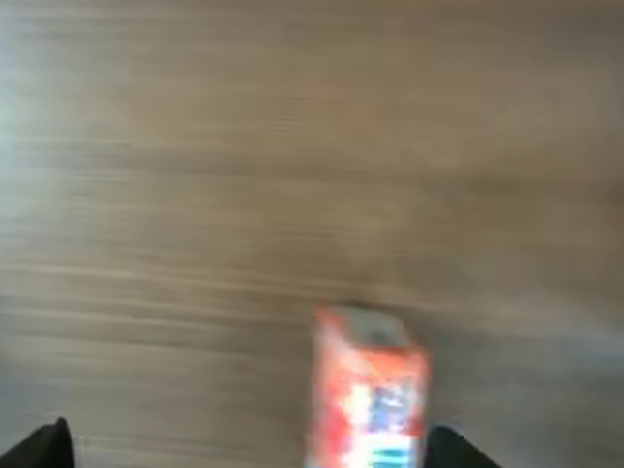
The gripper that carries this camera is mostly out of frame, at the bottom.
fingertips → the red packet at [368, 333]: 105 millimeters
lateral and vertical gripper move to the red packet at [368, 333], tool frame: 38 millimeters right, 38 millimeters down
